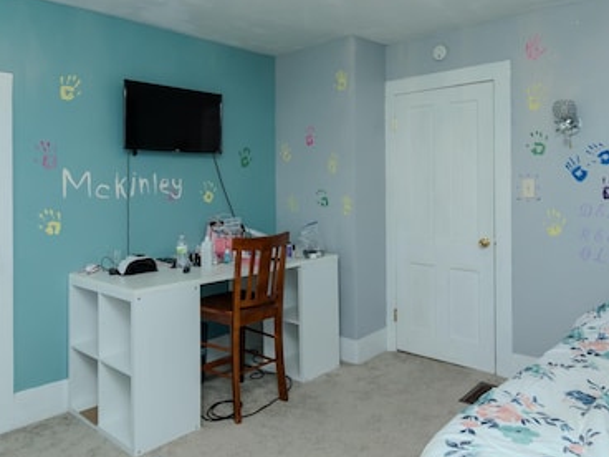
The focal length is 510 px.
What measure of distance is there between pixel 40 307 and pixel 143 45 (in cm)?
171

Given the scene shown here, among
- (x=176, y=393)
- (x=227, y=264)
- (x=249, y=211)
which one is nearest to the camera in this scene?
(x=176, y=393)

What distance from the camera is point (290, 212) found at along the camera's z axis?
13.4 feet

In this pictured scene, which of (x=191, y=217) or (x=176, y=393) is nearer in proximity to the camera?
(x=176, y=393)

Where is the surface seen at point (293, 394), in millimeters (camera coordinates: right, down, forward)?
(-65, 1021, 3240)

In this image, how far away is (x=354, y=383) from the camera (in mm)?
3389

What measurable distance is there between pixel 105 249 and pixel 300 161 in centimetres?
159

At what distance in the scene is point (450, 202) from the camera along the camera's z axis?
3.59m

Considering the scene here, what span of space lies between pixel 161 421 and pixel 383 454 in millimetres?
1113

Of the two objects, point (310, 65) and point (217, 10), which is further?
point (310, 65)

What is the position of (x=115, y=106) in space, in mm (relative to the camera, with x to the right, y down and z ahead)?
(-1172, -757, 3146)

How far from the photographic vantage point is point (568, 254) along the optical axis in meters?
3.09

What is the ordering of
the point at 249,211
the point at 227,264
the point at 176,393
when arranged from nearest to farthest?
1. the point at 176,393
2. the point at 227,264
3. the point at 249,211

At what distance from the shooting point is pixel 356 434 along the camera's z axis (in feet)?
8.96

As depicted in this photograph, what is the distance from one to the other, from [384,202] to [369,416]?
1607 millimetres

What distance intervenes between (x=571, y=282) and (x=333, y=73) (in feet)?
6.87

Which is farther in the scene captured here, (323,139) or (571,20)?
(323,139)

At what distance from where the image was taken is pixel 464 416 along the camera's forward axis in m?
1.52

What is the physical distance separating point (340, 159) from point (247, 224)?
87 centimetres

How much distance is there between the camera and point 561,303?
314 centimetres

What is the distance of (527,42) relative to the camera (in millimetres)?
3140

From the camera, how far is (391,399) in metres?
3.13

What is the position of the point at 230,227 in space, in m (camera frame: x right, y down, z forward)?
(-0.53, -0.01, 3.69)
